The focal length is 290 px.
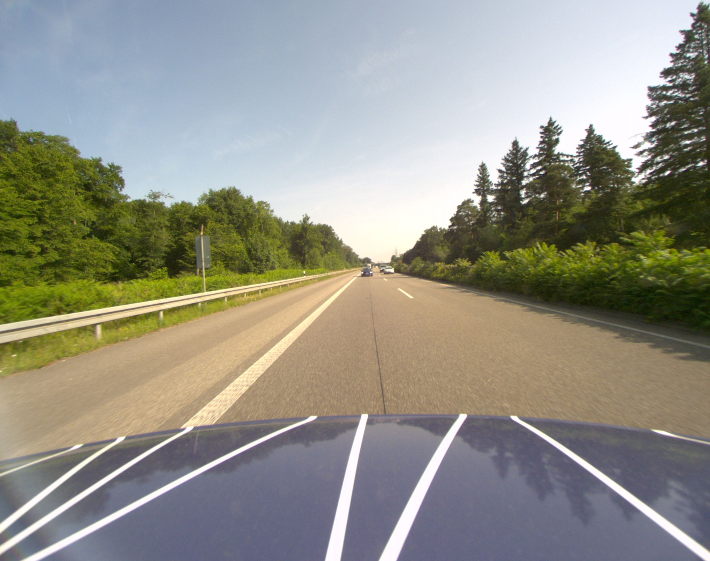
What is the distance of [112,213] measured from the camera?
5192cm

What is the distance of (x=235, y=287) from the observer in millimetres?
16006

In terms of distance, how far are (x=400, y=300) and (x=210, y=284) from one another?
8724mm

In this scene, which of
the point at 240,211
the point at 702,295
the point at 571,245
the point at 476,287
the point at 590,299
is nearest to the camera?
the point at 702,295

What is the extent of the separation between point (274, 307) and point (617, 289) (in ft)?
38.5

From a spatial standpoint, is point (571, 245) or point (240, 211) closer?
point (571, 245)

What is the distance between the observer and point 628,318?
7.28 m

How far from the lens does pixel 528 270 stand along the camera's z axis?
43.0 feet

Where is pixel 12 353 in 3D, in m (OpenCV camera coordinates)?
(-6.50, 1.37, 5.84)

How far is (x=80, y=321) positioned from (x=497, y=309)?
11.5m

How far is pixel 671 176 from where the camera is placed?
2869cm

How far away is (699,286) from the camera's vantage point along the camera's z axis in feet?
18.9

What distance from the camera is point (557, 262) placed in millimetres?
11124

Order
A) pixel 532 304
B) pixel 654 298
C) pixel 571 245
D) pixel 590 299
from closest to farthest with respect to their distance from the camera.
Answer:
pixel 654 298 → pixel 590 299 → pixel 532 304 → pixel 571 245

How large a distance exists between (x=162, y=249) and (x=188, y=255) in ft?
18.8

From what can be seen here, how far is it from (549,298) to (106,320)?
13414 mm

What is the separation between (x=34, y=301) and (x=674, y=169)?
46168 mm

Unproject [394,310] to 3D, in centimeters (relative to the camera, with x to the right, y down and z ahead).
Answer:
(148, 108, 1085)

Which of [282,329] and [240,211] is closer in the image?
[282,329]

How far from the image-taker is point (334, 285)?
25966 millimetres

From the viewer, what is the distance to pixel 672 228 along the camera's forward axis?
29.8 m

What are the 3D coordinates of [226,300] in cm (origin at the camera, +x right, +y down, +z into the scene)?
(-564, 87, 1312)
